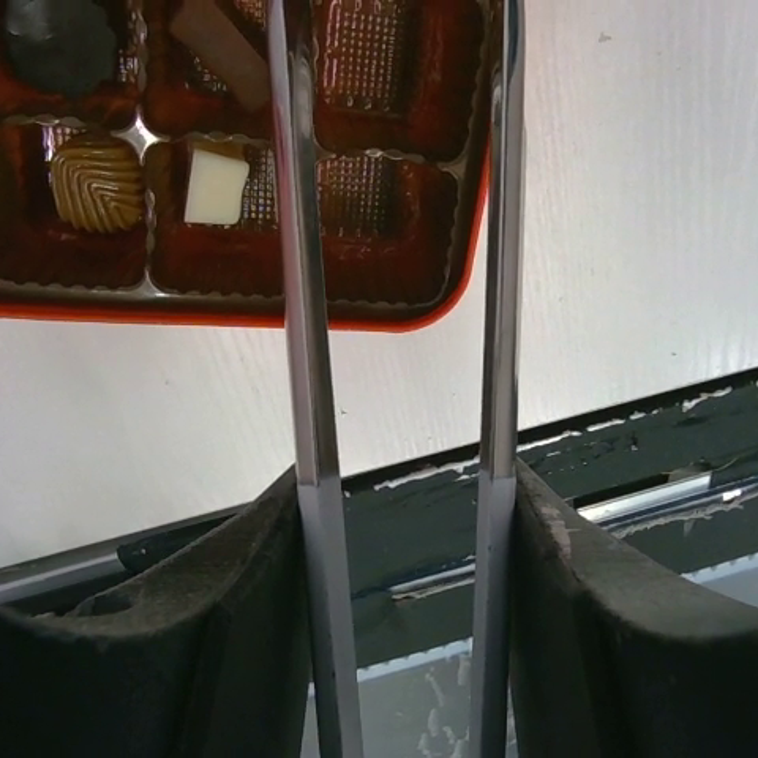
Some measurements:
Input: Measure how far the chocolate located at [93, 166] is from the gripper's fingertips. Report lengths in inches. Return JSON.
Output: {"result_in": 5.2}
